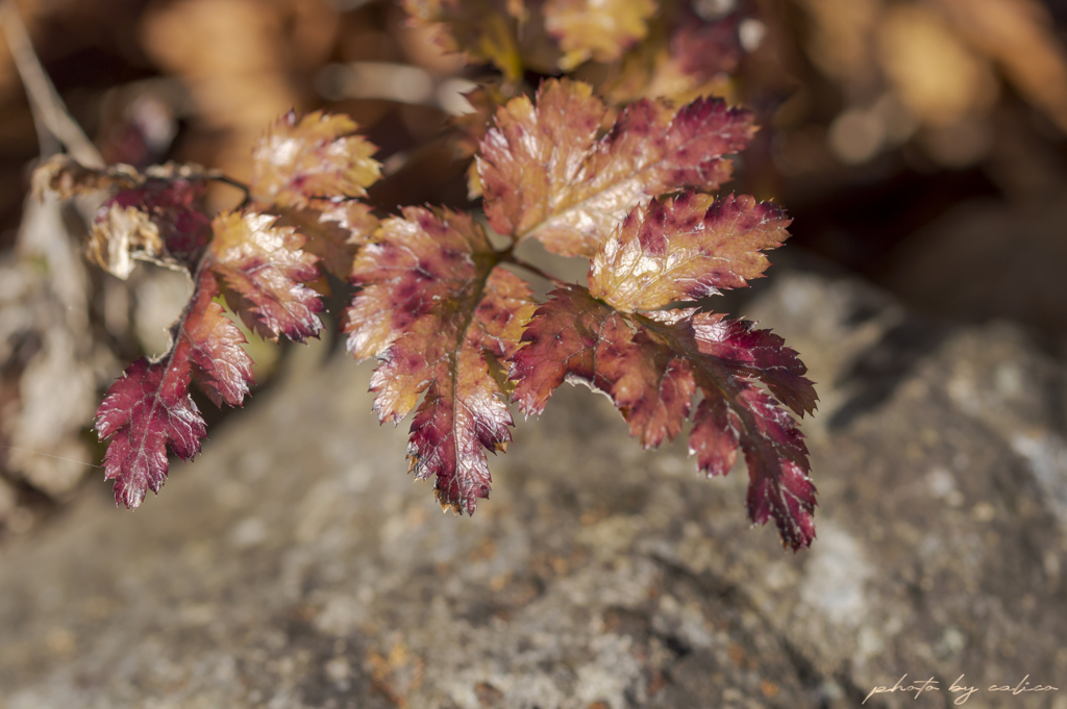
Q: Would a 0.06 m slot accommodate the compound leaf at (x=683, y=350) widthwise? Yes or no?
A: Yes.
